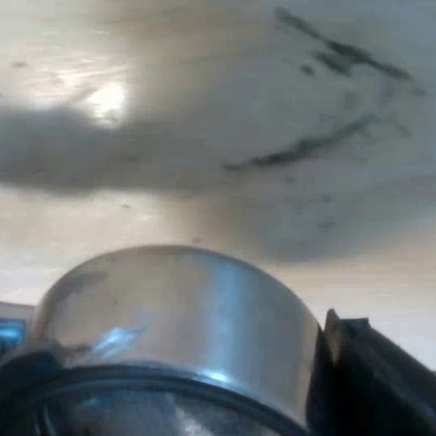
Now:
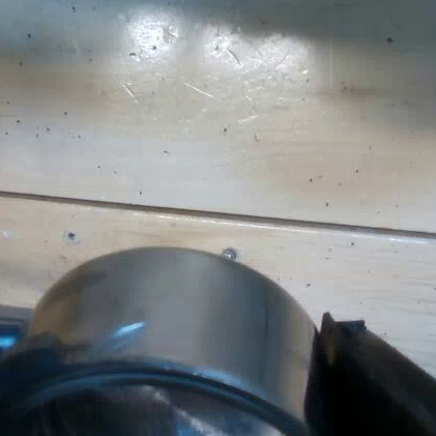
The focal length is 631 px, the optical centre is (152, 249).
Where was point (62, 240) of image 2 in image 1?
out of view
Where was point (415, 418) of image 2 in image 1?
on the gripper
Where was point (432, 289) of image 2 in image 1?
hidden
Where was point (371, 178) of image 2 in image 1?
hidden
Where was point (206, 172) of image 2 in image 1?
out of view
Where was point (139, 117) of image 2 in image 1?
out of view
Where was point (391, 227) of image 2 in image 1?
hidden
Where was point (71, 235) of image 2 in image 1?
out of view
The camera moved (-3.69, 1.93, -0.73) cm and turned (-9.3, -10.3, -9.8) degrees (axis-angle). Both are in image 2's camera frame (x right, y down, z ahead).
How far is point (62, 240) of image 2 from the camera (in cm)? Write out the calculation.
Match in image 1: out of view, so can't triangulate
Depth: about 27.0 cm
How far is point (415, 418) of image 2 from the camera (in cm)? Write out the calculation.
Match in image 1: it moves with the camera, so can't triangulate
Depth: about 8.2 cm
